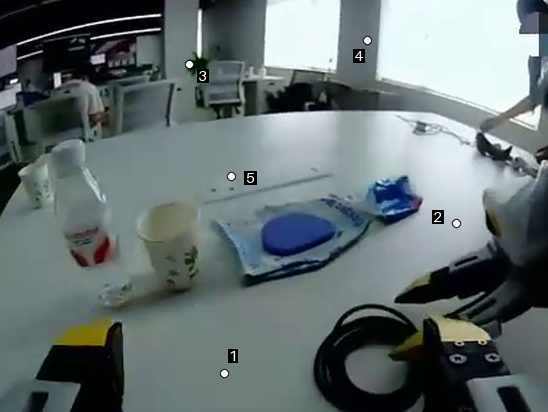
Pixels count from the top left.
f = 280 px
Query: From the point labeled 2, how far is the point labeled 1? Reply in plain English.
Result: The estimated distance from the point labeled 1 to the point labeled 2 is 454 mm.
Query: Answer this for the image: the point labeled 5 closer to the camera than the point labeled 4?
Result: yep
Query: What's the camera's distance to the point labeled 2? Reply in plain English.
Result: Looking through the camera, the point labeled 2 is about 431 mm away.
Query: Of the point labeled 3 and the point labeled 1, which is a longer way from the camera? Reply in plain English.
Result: Between the point labeled 3 and the point labeled 1, the one lying at greater depth is the point labeled 3.
